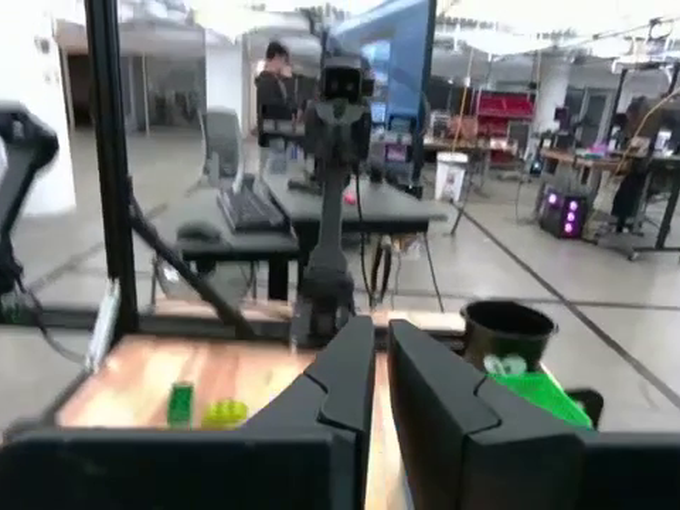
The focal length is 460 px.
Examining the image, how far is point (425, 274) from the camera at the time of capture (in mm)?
3585

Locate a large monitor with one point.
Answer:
[394, 58]

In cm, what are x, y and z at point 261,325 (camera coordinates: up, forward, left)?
(-13.4, 87.9, 15.0)

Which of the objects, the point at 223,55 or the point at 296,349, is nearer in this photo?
the point at 296,349

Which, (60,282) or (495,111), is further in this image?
(495,111)

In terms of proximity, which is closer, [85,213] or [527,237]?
[85,213]

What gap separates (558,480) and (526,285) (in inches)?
149.33

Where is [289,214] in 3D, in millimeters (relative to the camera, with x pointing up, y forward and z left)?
(107, 1230, 134)

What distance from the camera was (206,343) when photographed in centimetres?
82.7

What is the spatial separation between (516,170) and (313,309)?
564.4cm

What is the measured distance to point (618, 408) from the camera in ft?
7.06

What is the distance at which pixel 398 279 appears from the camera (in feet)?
11.21

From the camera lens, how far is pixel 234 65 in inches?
182.55

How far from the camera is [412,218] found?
1302 millimetres

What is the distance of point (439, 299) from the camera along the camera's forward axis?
3.14 meters

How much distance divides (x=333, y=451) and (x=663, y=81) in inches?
255.08

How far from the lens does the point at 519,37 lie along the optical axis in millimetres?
4956

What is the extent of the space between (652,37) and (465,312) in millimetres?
5616

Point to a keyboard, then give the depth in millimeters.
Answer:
(250, 206), 1414 millimeters
